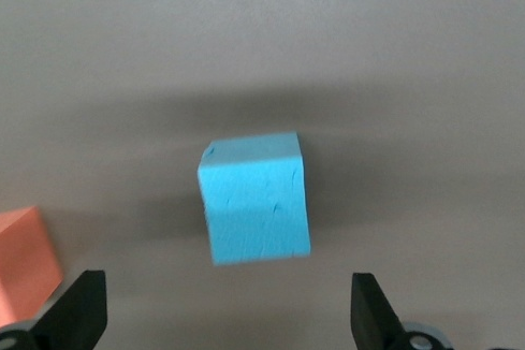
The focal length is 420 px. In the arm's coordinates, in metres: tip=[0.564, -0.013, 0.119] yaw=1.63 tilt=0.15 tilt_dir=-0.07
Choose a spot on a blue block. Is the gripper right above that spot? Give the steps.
Blue block: at (251, 174)
Where the gripper would land: (240, 206)
Gap right in the picture ≈ 0.006 m
Gap up in the picture ≈ 0.020 m
Picture right, in the arm's axes = (cos(yaw), sin(yaw)) = (cos(1.63), sin(1.63)) = (-0.059, 0.998)
Picture up, in the arm's axes = (-sin(yaw), cos(yaw)) = (-0.998, -0.059)
Move = gap right × picture right + gap up × picture up = 0.006 × (-0.059, 0.998) + 0.020 × (-0.998, -0.059) = (-0.020, 0.005) m
New position = tip + move = (0.564, -0.013) + (-0.020, 0.005) = (0.544, -0.008) m
Distance to move = √((-0.020)² + 0.005²) = 0.021 m
Lined up (within 0.02 m)? 0.021 ≥ 0.02, so no
